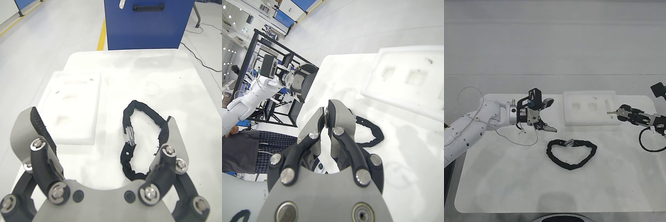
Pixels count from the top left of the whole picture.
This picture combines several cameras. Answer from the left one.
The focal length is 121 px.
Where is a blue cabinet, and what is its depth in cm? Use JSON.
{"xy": [148, 19], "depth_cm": 56.2}
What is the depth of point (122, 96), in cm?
44.8
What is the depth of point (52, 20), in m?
2.657
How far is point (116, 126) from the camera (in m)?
0.377
